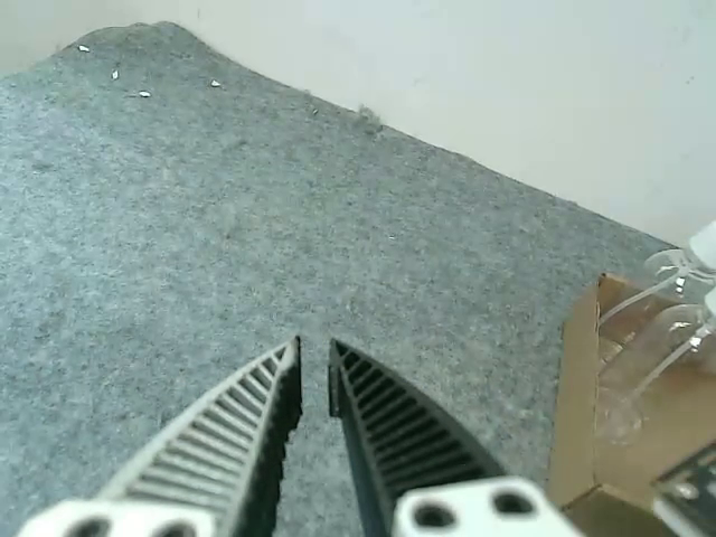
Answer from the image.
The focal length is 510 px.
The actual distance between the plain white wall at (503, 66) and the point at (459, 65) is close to 0.04 m.
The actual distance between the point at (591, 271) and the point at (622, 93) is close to 0.17 m.
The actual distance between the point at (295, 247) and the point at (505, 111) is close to 0.28 m.
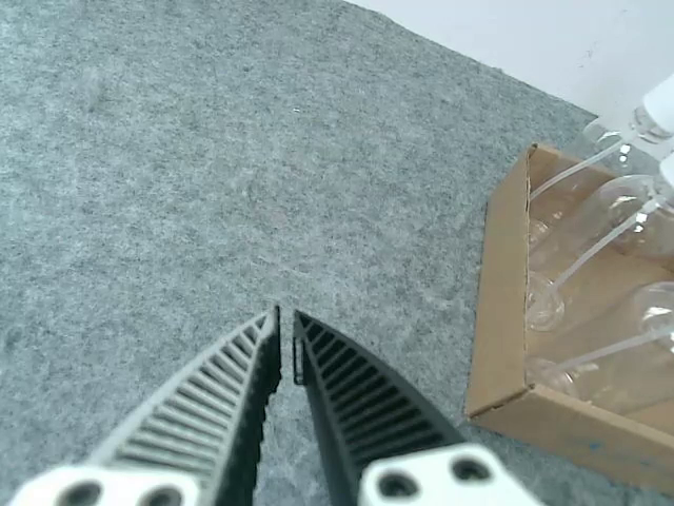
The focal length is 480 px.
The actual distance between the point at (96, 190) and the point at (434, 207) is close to 0.25 m.
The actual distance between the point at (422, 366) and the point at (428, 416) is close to 0.24 m.
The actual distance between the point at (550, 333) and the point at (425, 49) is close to 0.29 m.
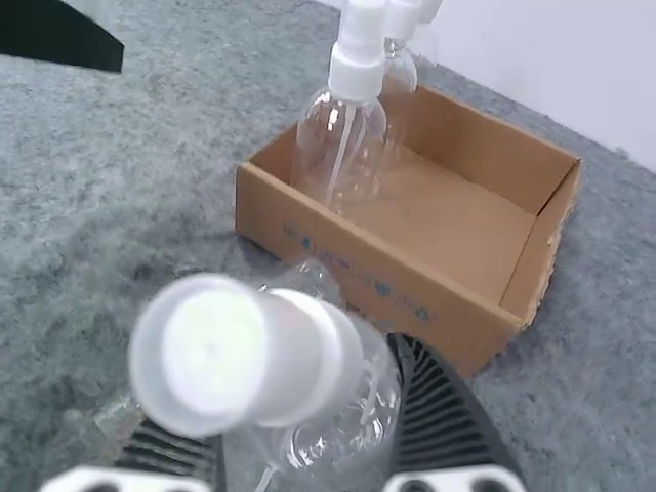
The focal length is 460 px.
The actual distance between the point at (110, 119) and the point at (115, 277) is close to 0.14 m.
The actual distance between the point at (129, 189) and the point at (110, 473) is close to 0.24 m.
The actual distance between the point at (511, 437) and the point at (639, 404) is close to 0.08 m.
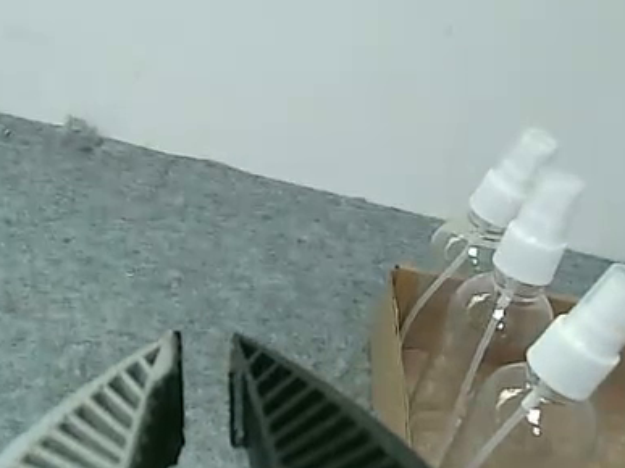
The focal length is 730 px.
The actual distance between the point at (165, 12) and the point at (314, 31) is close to 0.12 m.
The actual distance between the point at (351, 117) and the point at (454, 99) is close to 0.08 m.
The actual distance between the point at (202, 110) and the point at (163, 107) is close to 0.03 m.
